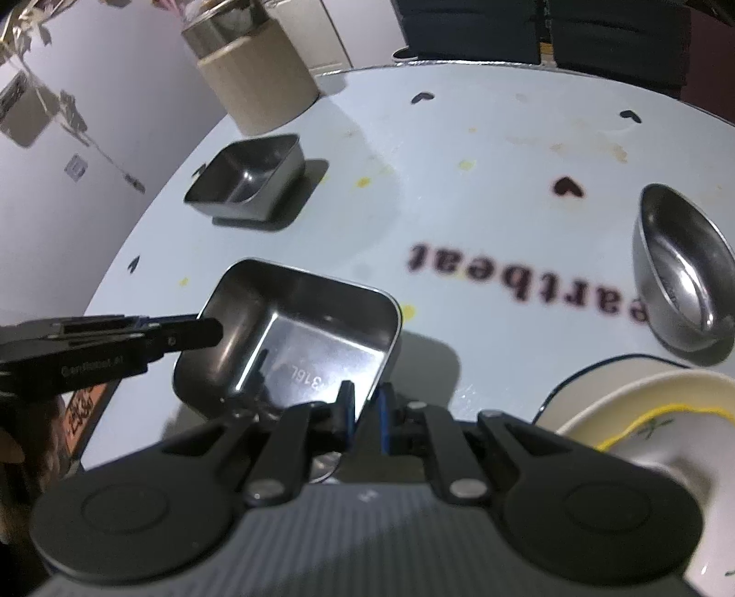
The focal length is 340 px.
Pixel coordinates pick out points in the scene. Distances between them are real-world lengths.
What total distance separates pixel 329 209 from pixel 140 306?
0.284m

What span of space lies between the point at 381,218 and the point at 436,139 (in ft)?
0.401

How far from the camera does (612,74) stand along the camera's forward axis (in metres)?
0.503

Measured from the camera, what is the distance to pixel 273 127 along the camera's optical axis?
42.3cm

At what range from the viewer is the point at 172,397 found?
29.8 cm

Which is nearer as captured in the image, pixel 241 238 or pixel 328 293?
pixel 328 293

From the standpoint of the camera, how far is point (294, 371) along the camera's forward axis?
0.670 ft

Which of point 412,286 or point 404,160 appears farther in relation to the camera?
point 404,160

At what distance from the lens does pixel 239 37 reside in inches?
11.64

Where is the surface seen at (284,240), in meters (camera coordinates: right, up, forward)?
(-0.087, 0.077, 0.332)

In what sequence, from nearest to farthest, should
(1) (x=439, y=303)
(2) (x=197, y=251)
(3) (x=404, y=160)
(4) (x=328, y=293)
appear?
(4) (x=328, y=293), (1) (x=439, y=303), (3) (x=404, y=160), (2) (x=197, y=251)

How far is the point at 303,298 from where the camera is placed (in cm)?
19.7

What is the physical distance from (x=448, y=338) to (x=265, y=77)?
398 millimetres

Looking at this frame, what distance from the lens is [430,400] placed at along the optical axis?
0.222 m

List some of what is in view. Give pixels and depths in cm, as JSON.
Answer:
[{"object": "steel tray", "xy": [293, 335], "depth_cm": 21.2}]

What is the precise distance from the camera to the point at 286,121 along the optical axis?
1.390 ft

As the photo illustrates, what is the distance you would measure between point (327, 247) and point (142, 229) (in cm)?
39.5

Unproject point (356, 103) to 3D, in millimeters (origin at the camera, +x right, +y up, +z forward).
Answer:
(-19, 302, 414)
